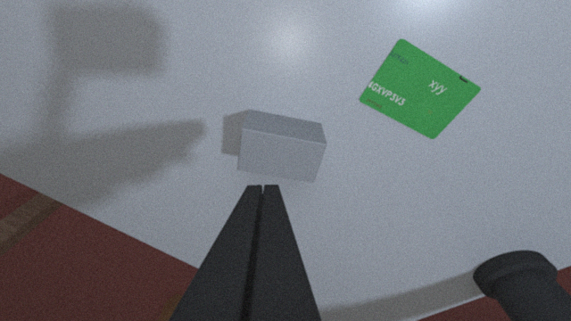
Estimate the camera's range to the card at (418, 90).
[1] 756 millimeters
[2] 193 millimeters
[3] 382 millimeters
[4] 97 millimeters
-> 2
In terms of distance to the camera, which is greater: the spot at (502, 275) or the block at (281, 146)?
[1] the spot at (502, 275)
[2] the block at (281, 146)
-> 1
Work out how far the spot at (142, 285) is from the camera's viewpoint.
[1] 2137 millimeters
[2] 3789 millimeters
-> 1
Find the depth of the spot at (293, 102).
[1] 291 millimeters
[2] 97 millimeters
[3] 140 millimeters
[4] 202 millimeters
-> 4
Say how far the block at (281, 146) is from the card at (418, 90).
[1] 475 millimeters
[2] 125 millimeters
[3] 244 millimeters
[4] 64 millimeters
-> 2
